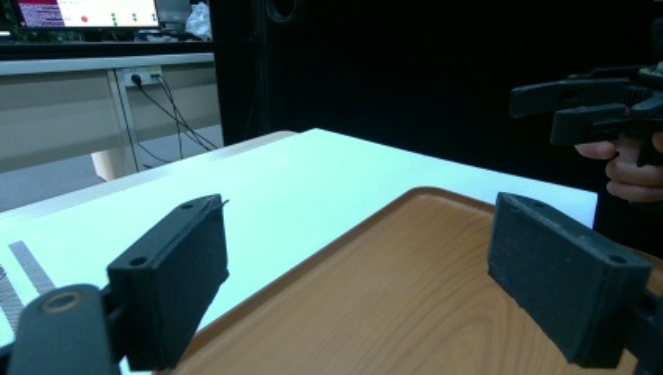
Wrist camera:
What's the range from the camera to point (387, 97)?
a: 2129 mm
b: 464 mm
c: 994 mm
c
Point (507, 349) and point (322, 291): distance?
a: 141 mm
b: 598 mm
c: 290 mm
a
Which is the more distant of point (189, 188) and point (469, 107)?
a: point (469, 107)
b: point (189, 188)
a
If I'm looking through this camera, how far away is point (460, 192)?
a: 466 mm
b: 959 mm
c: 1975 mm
a
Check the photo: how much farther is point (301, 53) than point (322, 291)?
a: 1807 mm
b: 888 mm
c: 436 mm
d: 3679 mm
b
